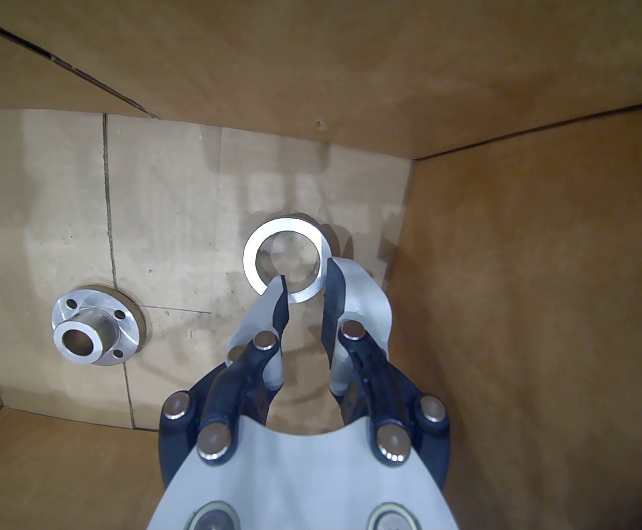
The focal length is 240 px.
farther target (the silver flanged hub at [95, 326], the spot at pixel [71, 438]) = The spot at pixel [71, 438]
farther target (the spot at pixel [256, 264], the spot at pixel [256, 347]) = The spot at pixel [256, 264]
farther target (the spot at pixel [59, 499], the spot at pixel [507, 182]) = The spot at pixel [59, 499]
farther target (the spot at pixel [266, 122], the spot at pixel [398, 431]) = The spot at pixel [266, 122]
